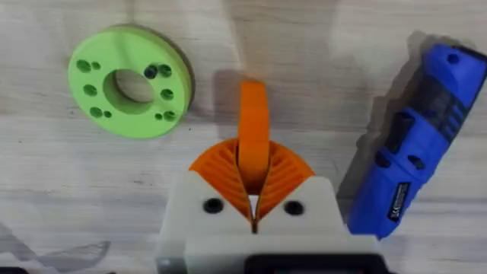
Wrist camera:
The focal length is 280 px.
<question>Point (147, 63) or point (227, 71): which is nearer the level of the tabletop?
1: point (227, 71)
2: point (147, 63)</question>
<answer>1</answer>
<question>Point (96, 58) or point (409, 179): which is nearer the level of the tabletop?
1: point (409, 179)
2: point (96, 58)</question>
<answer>2</answer>
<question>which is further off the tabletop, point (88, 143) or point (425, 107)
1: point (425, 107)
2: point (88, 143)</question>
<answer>1</answer>
